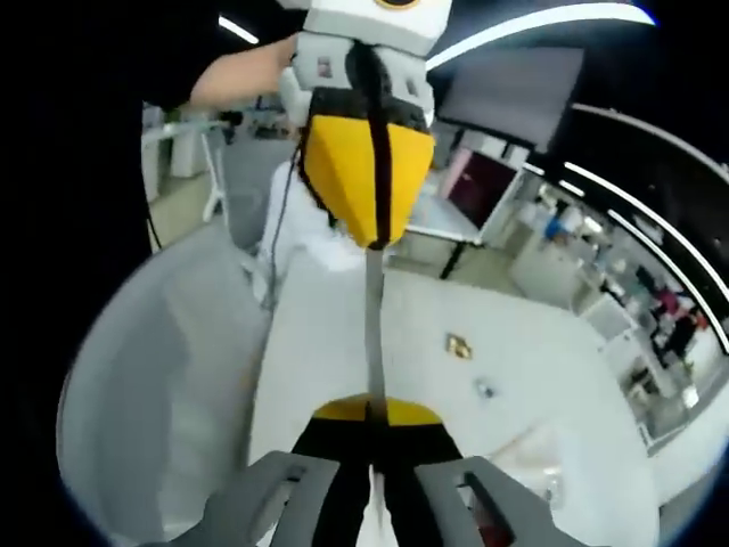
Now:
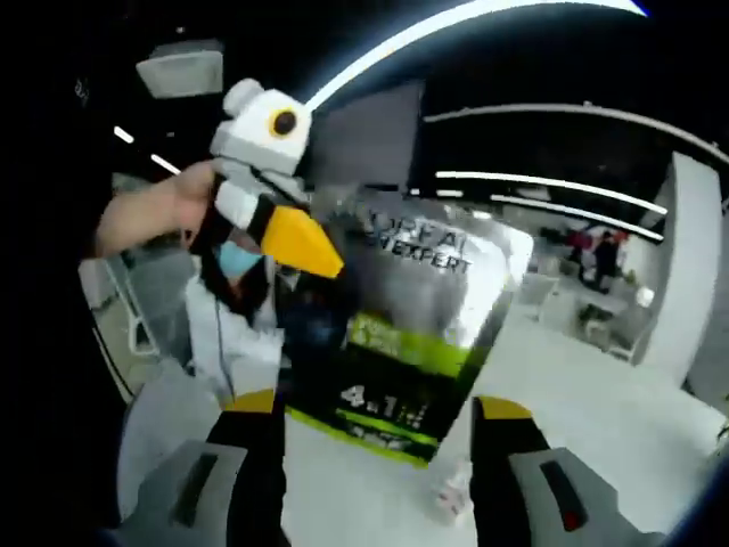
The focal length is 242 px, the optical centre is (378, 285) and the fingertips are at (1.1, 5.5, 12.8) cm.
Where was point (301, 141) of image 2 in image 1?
[435, 21]
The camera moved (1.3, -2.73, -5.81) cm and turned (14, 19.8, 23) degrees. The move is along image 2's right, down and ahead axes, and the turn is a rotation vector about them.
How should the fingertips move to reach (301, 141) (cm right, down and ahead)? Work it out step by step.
In image 1: (435, 21)
Lens distortion: too large to triangulate
Depth by eye ≈ 16.9 cm
Right of the camera ≈ -6.5 cm
Down from the camera ≈ -12.0 cm
From the fingertips = (right, down, depth) - fingertips = (-6.5, -12.0, 16.9) - (1.1, 5.5, 12.8) = (-7.6, -17.5, 4.1) cm
Would the fingertips close on that exact spot? no
